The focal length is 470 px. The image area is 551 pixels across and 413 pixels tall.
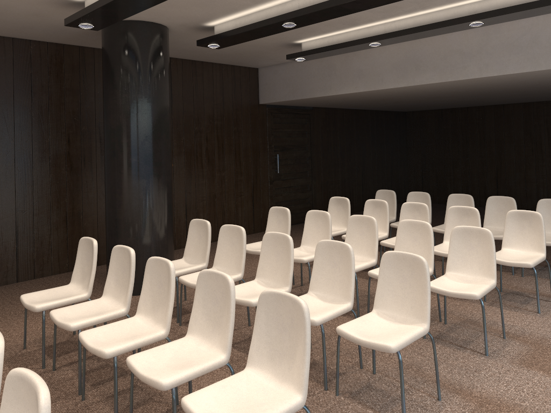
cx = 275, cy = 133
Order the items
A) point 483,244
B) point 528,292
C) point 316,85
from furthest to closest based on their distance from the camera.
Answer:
point 316,85 > point 528,292 > point 483,244

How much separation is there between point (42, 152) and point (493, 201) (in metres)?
6.07

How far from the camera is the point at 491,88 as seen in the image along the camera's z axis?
7568 mm

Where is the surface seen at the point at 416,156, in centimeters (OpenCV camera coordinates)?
(380, 62, 1269)

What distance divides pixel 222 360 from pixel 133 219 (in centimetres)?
303

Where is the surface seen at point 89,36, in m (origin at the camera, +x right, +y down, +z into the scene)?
(-2.44, -1.27, 6.18)

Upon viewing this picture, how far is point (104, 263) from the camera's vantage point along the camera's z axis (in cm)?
684

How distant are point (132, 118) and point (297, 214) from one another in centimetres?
522

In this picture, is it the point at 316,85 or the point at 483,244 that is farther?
the point at 316,85

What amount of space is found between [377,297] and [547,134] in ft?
29.3

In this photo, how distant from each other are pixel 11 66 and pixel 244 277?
4.04m

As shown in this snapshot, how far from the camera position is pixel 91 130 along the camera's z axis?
677cm

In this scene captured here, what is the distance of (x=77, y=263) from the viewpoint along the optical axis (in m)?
4.24

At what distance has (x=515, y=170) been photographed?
10922 mm

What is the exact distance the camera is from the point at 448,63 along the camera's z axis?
6.41 metres

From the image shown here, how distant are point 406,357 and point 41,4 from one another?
15.3ft

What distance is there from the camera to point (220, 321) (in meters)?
2.85

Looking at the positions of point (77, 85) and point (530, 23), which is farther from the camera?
point (77, 85)

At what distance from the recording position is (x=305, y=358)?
2272 mm

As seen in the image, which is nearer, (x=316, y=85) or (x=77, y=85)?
(x=77, y=85)

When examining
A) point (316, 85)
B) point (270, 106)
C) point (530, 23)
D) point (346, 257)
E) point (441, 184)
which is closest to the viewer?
point (346, 257)

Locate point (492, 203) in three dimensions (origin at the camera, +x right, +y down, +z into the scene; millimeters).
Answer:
(2907, 931, 6330)

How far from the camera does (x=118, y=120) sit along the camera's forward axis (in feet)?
17.8
